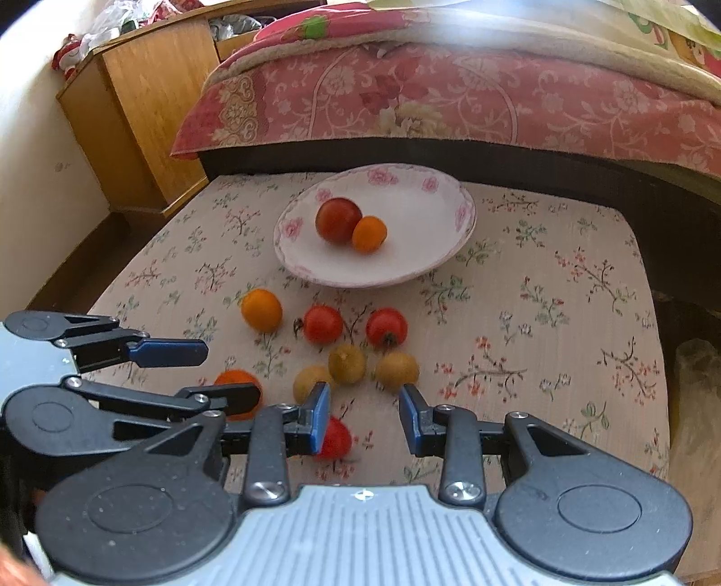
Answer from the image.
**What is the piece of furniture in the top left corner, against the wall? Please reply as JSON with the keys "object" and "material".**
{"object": "cabinet", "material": "wood"}

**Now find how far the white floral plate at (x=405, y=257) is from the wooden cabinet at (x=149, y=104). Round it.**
about 81 centimetres

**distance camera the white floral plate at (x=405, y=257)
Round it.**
about 28 centimetres

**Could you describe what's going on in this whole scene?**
Black gripper fingers reach in over a table covered with a pale floral cloth, where small red, orange and tan round items that look like fruit are scattered. A white oval plate with pink flowers holds two more of them. Behind the table are a bed with pink floral bedding and a wooden cabinet.

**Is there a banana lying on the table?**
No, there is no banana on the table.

